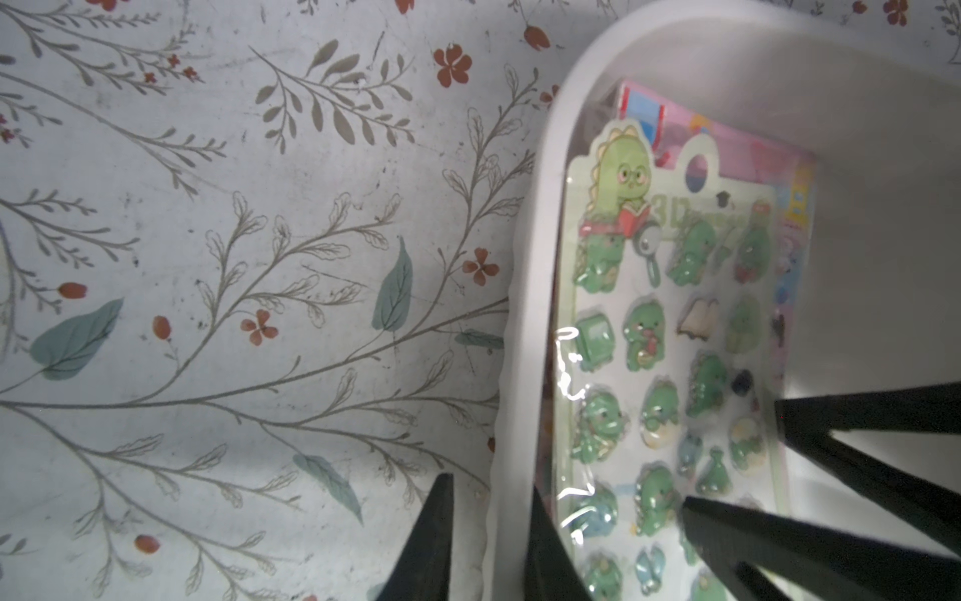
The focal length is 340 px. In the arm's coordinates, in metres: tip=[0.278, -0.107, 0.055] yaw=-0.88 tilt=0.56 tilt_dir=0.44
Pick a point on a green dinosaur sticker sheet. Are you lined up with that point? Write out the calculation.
Green dinosaur sticker sheet: pixel (665, 430)
Spot straight below the gripper: (480, 490)
Error right in the image: about 0.058 m
Error up in the image: about 0.013 m
Image right, in the arm's axes = (cos(yaw), sin(yaw)) = (cos(-0.88), sin(-0.88)) = (0.637, -0.771)
Image up, in the arm's axes = (-sin(yaw), cos(yaw)) = (0.771, 0.637)
Move = error right * image right + error up * image up = 0.058 * (0.637, -0.771) + 0.013 * (0.771, 0.637) = (0.047, -0.036) m
New position = tip + move = (0.278, -0.107) + (0.047, -0.036) = (0.325, -0.143) m
Length of the move = sqrt(0.047^2 + (-0.036)^2) = 0.059 m
Lined up (within 0.02 m)? 0.059 >= 0.02, so no
